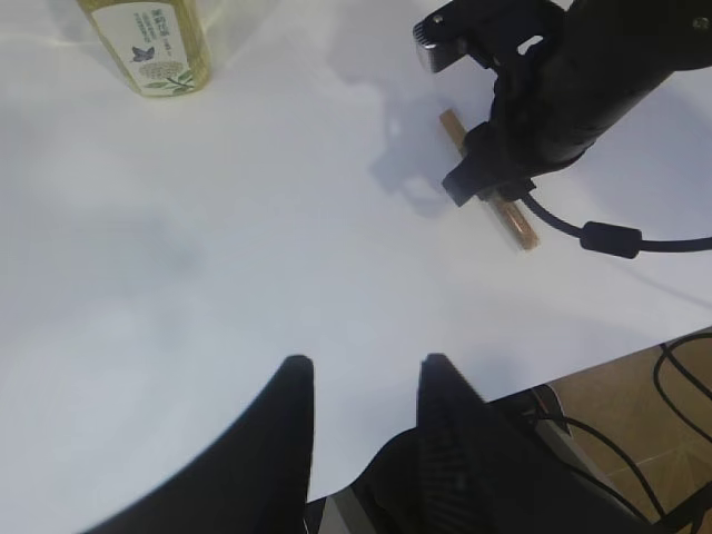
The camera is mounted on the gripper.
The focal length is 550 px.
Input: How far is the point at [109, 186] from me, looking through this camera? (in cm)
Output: 40.4 centimeters
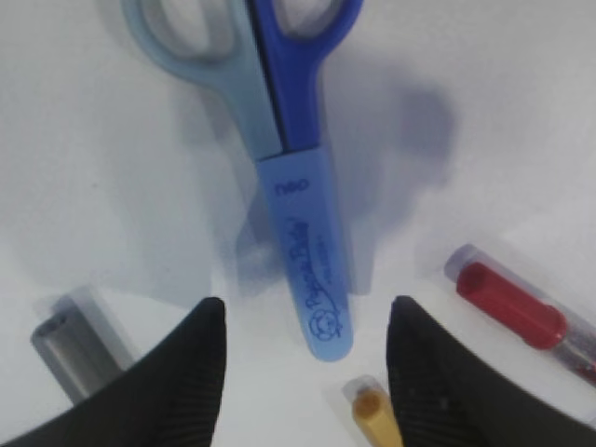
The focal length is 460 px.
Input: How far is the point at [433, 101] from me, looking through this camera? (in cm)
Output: 12.0 centimeters
